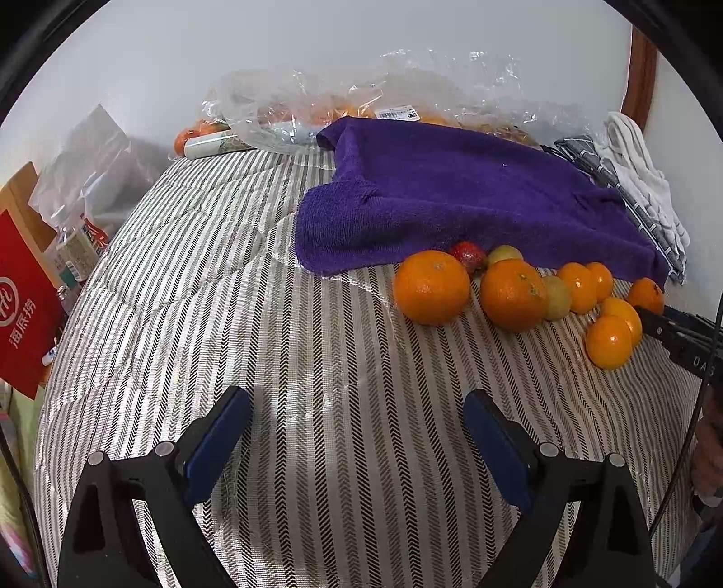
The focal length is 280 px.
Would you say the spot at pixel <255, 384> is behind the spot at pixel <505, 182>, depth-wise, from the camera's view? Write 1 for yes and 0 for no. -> 0
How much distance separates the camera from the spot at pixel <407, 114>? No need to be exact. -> Roughly 31 cm.
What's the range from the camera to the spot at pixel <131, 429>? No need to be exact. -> Roughly 9 cm.
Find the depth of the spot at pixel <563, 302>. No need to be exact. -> Roughly 13 cm.
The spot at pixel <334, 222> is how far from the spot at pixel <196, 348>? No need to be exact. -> Roughly 10 cm.
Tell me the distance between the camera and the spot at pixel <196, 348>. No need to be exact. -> Roughly 12 cm.
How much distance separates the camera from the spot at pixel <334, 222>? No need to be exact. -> Roughly 14 cm.
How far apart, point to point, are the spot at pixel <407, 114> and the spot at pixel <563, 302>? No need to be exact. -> Roughly 32 cm.
